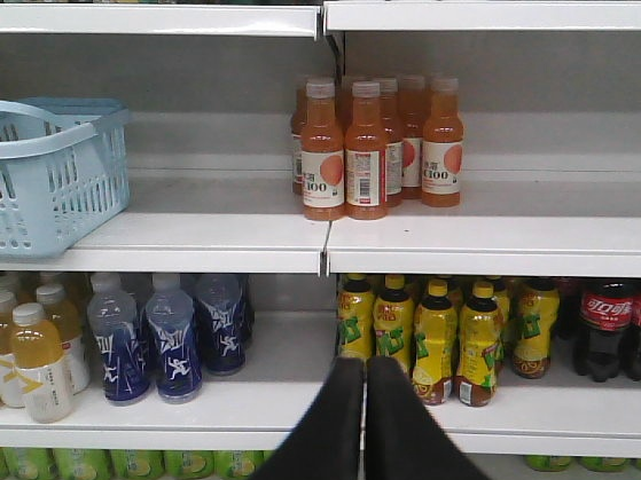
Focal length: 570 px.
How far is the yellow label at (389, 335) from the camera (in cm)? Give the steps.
Physical size ≈ 5.7 cm
Opposite edges: (375, 335), (411, 336)
Apparent size = √((411 − 375)² + (336 − 335)²) = 36 px
Depth = focal length × physical size ÷ apparent size = 570 × 5.7 ÷ 36 = 90.2 cm
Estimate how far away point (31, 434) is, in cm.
86.6
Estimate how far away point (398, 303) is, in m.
0.885
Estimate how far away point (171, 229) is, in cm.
81.8
